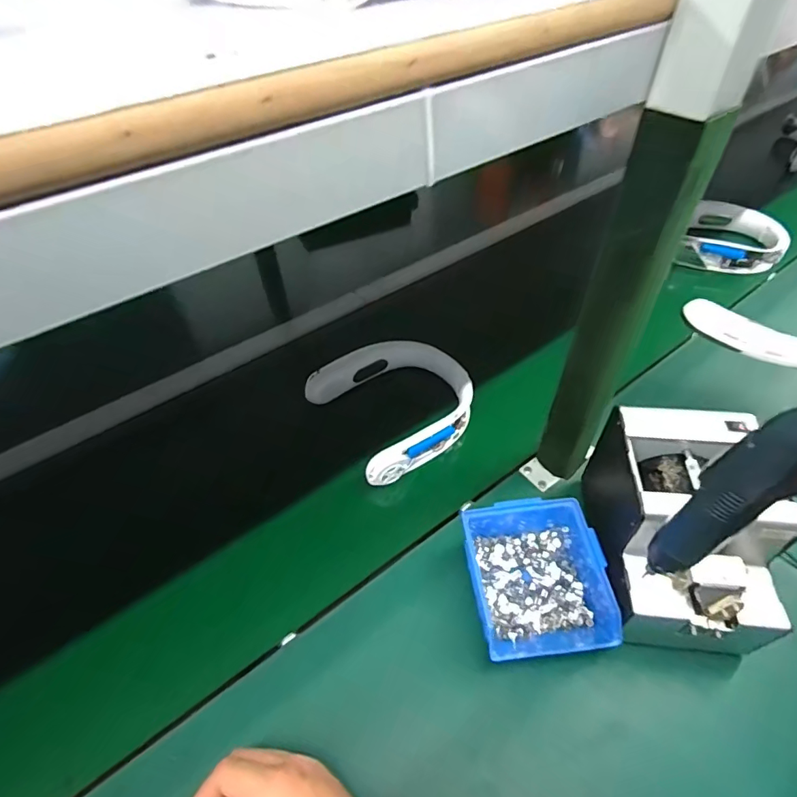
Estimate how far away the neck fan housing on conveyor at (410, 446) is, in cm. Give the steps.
Opposite edges: (305, 384), (472, 399)
Actual span: about 23.3 cm
Span in pixels = sqrt((472 - 305)^2 + (399 - 384)^2) = 168 px
Focal length: about 470 px
Distance from the camera = focal length * actual span / span in pixels = 470 * 23.3 / 168 = 65.2 cm
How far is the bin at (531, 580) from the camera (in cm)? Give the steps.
Opposite edges: (525, 498), (557, 655)
Actual span: about 15.9 cm
Span in pixels = sqrt((557 - 525)^2 + (655 - 498)^2) = 160 px
Distance from the camera = focal length * actual span / span in pixels = 470 * 15.9 / 160 = 46.7 cm
